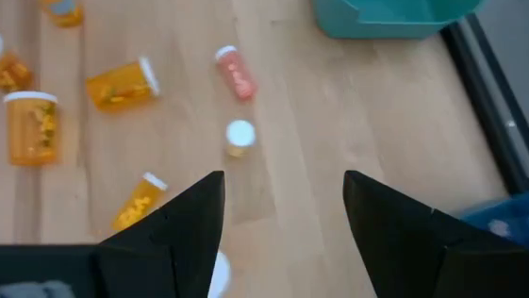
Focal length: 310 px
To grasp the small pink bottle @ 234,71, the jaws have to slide left.
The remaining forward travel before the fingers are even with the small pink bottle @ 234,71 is 11.1 in.
